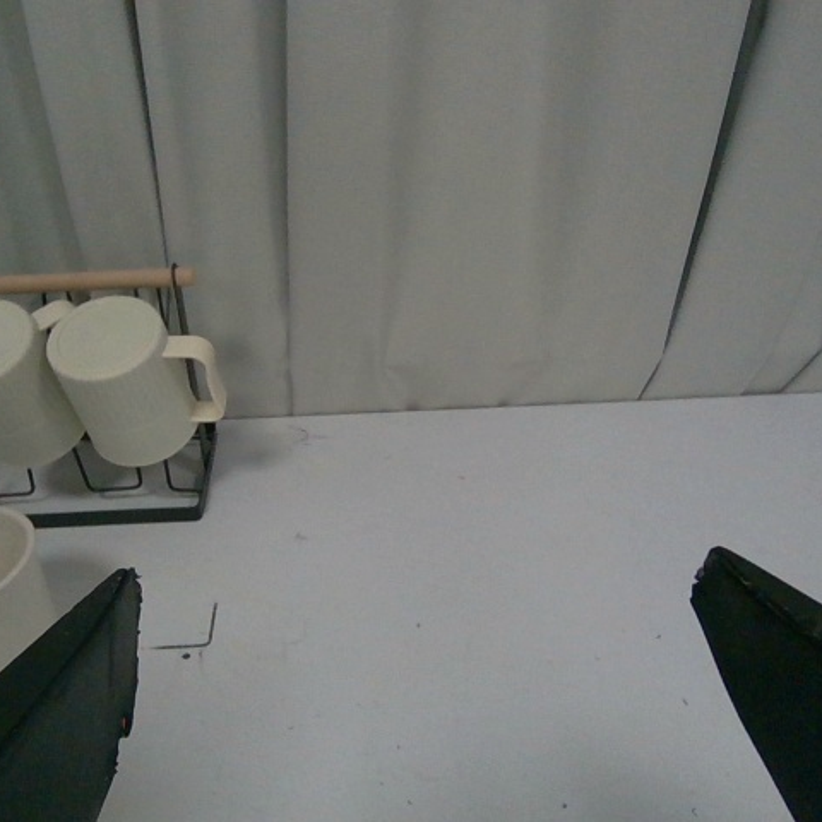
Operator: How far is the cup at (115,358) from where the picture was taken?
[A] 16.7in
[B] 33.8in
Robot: [A] 16.7in
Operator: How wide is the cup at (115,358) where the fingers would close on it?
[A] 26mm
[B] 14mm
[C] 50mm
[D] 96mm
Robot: [D] 96mm
